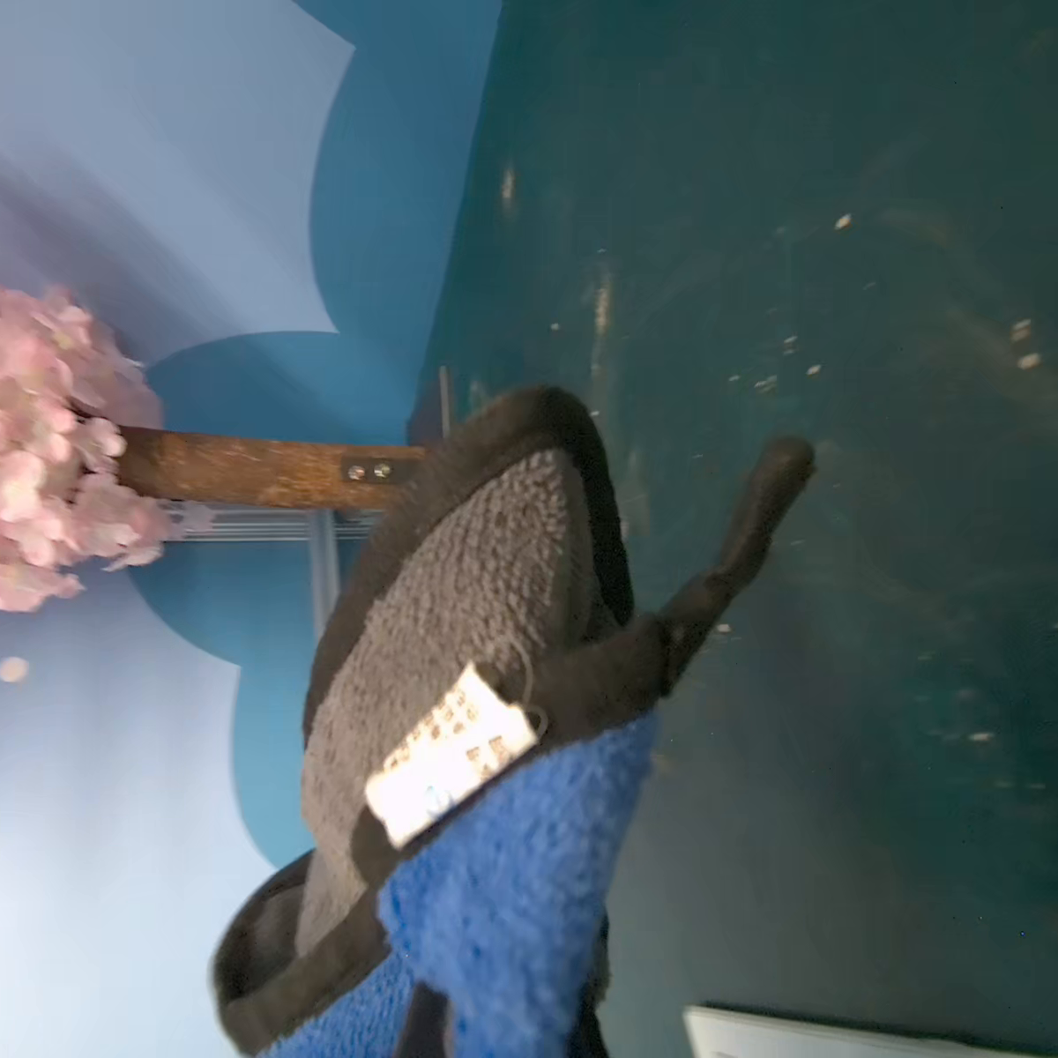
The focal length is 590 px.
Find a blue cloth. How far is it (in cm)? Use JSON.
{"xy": [491, 909], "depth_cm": 7.1}
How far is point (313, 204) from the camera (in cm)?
43.6
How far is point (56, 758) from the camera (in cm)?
54.4
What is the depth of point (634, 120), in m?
0.231
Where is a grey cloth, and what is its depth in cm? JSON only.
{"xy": [491, 597], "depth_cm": 8.2}
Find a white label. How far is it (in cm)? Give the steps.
Pixel: (473, 733)
Edges: (410, 733), (473, 792)
Size in the image = √((473 − 410)² + (792 − 733)²) = 86 px
True size ≈ 1.2 cm
Depth = focal length × true size / size in the image = 590 × 1.2 / 86 = 8.2 cm
